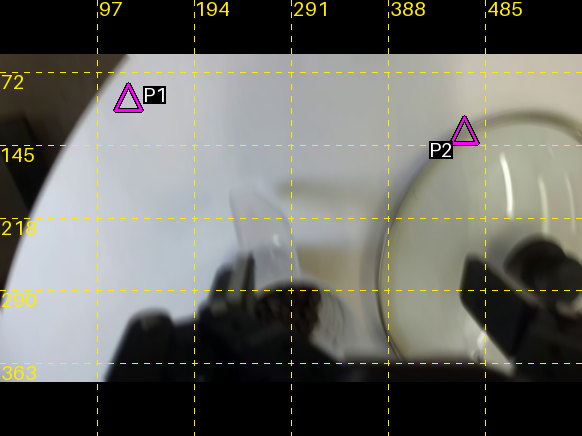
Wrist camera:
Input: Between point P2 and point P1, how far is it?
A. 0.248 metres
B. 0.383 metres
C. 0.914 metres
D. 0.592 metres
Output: A
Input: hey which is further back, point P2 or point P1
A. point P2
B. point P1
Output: A
